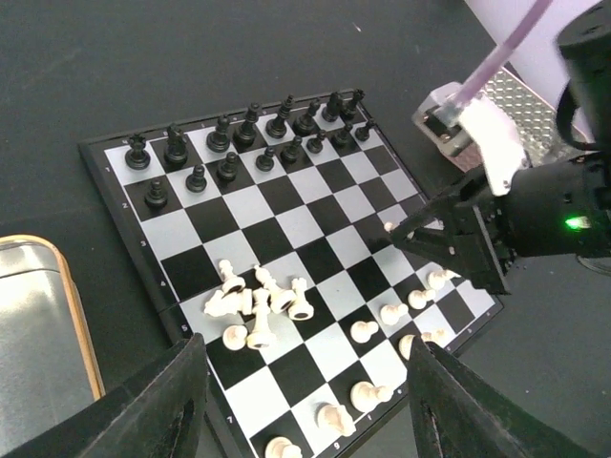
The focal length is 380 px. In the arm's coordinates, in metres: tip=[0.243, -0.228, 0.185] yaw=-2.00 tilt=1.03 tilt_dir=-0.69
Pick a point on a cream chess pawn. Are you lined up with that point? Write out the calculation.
Cream chess pawn: at (300, 312)
Going straight down, the gripper lands at: (200, 411)
Error right in the image: about 0.054 m
Error up in the image: about 0.063 m
Image right, in the arm's axes = (cos(yaw), sin(yaw)) = (cos(-2.00), sin(-2.00)) = (-0.416, -0.909)
Image up, in the arm's axes = (-sin(yaw), cos(yaw)) = (0.909, -0.416)
Move = error right * image right + error up * image up = 0.054 * (-0.416, -0.909) + 0.063 * (0.909, -0.416) = (0.035, -0.075) m
New position = tip + move = (0.243, -0.228) + (0.035, -0.075) = (0.278, -0.303) m
Length of the move = sqrt(0.035^2 + (-0.075)^2) = 0.083 m
Lined up (within 0.02 m)? 0.083 >= 0.02, so no
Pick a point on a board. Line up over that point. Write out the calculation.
Board: at (306, 218)
Going straight down, the gripper lands at: (200, 411)
Error right in the image: about 0.061 m
Error up in the image: about 0.148 m
Image right, in the arm's axes = (cos(yaw), sin(yaw)) = (cos(-2.00), sin(-2.00)) = (-0.416, -0.909)
Image up, in the arm's axes = (-sin(yaw), cos(yaw)) = (0.909, -0.416)
Move = error right * image right + error up * image up = 0.061 * (-0.416, -0.909) + 0.148 * (0.909, -0.416) = (0.109, -0.117) m
New position = tip + move = (0.243, -0.228) + (0.109, -0.117) = (0.352, -0.345) m
Length of the move = sqrt(0.109^2 + (-0.117)^2) = 0.160 m
Lined up before the move (within 0.02 m)? 0.160 >= 0.02, so no
